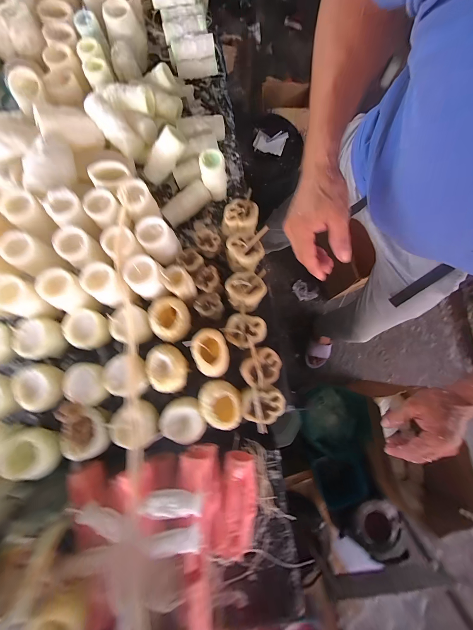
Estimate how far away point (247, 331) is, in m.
0.434
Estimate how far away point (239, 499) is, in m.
0.411
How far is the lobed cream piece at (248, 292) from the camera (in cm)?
45.3
